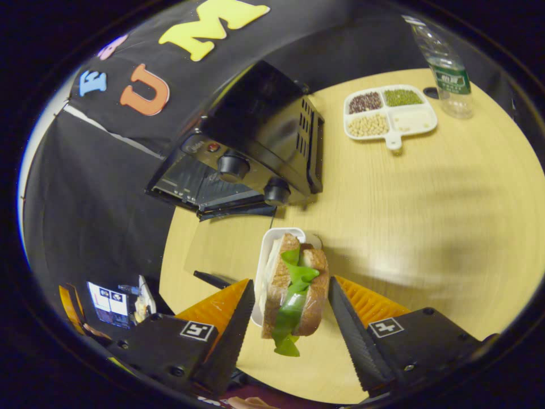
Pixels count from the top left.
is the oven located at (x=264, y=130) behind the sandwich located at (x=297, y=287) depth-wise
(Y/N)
Y.
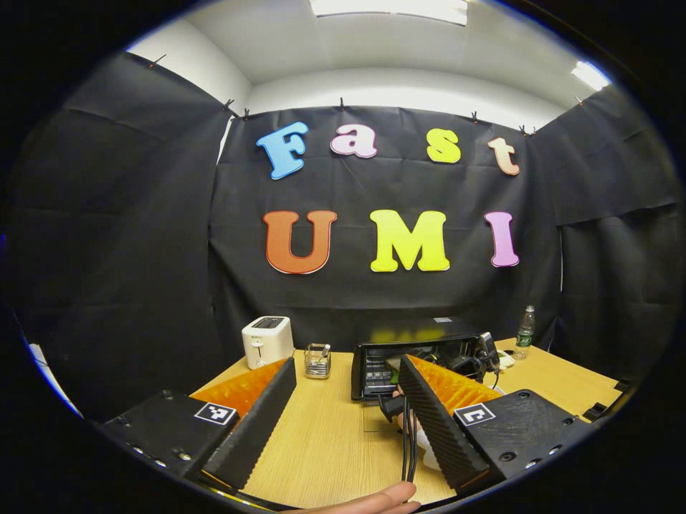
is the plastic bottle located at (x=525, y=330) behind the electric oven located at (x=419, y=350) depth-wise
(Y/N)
Y.
